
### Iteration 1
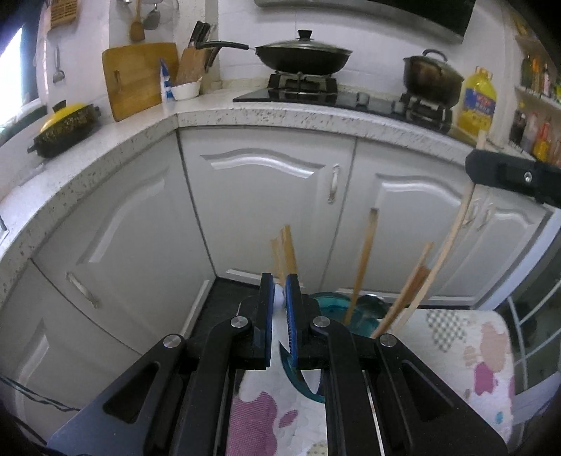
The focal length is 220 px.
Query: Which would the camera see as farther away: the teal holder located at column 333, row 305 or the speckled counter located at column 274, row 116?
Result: the speckled counter

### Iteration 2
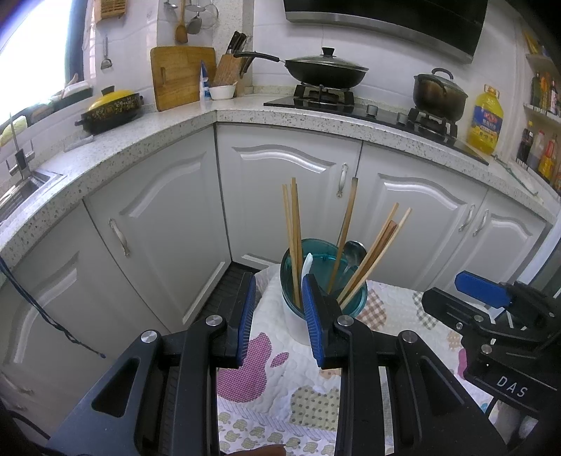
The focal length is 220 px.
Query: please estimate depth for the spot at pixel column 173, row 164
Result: 50.3 cm
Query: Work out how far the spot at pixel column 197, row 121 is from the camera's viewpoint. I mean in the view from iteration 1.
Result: 44.5 cm
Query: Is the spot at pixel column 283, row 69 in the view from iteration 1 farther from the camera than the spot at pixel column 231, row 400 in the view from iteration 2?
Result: yes
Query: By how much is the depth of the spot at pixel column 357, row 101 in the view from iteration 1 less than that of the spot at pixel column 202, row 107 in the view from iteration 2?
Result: 16.3 cm
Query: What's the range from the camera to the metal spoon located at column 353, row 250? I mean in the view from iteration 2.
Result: 28.7 cm
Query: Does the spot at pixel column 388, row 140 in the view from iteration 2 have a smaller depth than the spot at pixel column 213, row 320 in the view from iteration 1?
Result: yes
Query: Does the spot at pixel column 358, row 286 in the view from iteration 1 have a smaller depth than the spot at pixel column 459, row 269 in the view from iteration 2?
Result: yes
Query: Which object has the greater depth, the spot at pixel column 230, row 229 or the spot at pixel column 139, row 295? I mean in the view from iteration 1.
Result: the spot at pixel column 230, row 229
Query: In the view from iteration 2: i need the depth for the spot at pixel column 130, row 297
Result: 44.1 cm
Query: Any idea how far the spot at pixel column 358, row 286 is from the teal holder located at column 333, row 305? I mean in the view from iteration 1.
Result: 4.1 cm
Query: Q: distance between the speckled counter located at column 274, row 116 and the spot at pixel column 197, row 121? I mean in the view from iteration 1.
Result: 18.7 cm
